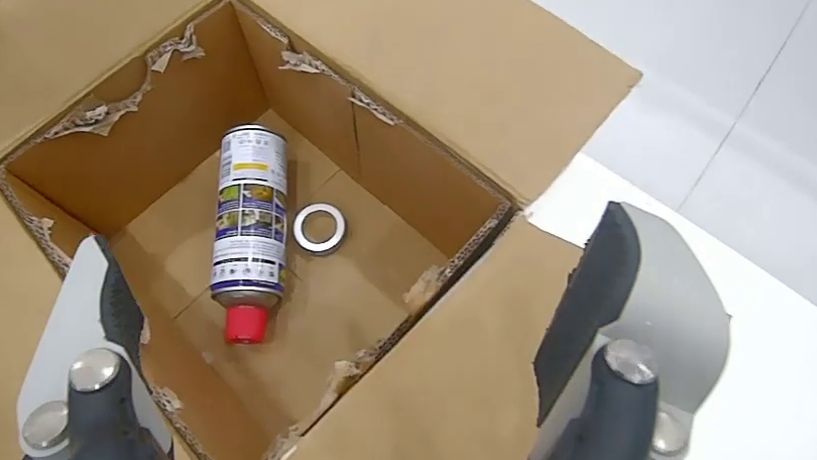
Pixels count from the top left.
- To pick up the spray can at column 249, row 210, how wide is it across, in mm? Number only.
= 62
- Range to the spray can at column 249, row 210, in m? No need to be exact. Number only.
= 0.42
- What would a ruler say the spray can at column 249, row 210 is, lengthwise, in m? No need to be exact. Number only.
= 0.19
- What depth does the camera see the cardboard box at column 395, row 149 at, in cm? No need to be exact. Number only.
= 38
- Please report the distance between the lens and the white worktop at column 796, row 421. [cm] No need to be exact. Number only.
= 37
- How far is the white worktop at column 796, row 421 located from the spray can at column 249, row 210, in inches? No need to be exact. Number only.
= 19
